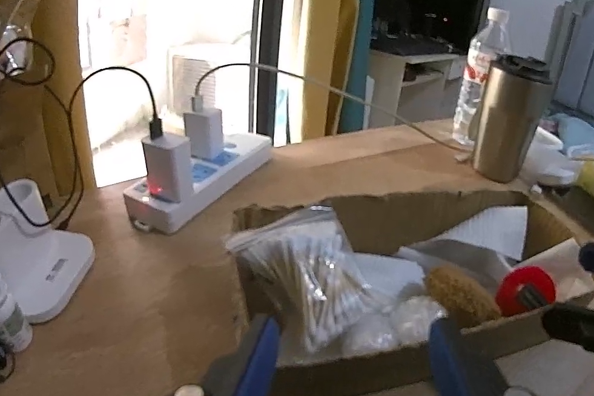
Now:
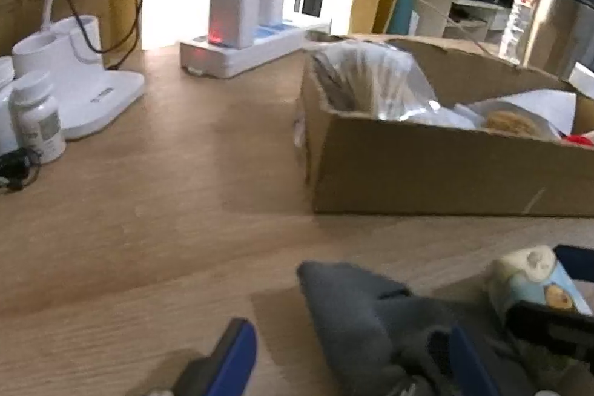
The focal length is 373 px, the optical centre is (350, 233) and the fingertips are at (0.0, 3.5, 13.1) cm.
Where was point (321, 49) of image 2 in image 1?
[247, 245]
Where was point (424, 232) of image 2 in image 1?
out of view
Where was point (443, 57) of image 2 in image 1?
[381, 205]
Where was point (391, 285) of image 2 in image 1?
out of view
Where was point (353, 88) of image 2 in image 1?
[283, 284]
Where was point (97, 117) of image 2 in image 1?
[54, 301]
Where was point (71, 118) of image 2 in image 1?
[31, 305]
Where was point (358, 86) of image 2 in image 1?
[288, 282]
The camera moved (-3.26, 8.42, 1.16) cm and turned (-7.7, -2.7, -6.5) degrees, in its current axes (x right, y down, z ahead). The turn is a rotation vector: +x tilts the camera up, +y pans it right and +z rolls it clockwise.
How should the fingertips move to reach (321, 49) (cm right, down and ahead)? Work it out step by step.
In image 1: (247, 245)
Lens distortion: too large to triangulate
Depth by eye ≈ 20.6 cm
Right of the camera ≈ -1.7 cm
Down from the camera ≈ -11.1 cm
Offset = (right, down, depth) - fingertips = (-1.7, -11.1, 20.6) - (0.0, 3.5, 13.1) = (-1.7, -14.6, 7.5) cm
Between the fingers? no
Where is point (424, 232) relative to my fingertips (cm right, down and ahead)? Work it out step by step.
In image 1: out of view, so can't triangulate
Depth by eye ≈ 21.3 cm
Right of the camera = (x - centre x) * depth / focal length = (424 - 350) * 21.3 / 373 = 4.2 cm
Down from the camera = (y - centre y) * depth / focal length = (232 - 233) * 21.3 / 373 = -0.1 cm
Offset = (right, down, depth) - fingertips = (4.2, -0.1, 21.3) - (0.0, 3.5, 13.1) = (4.2, -3.6, 8.2) cm
Between the fingers? no
